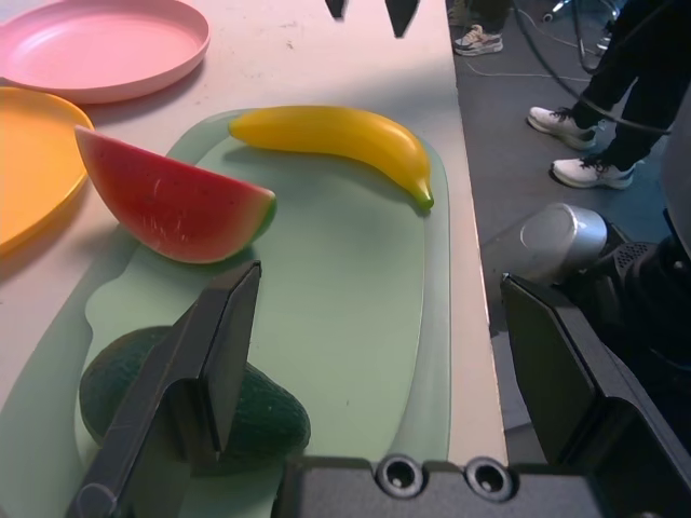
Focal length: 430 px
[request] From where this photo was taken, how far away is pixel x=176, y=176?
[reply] 0.216 m
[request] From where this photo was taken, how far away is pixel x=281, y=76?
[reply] 0.419 m
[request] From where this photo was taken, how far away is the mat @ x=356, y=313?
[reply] 0.250 m
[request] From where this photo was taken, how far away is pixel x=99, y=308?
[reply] 0.249 m
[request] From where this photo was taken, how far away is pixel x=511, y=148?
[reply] 1.539 m
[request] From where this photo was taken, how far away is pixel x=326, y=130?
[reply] 0.319 m
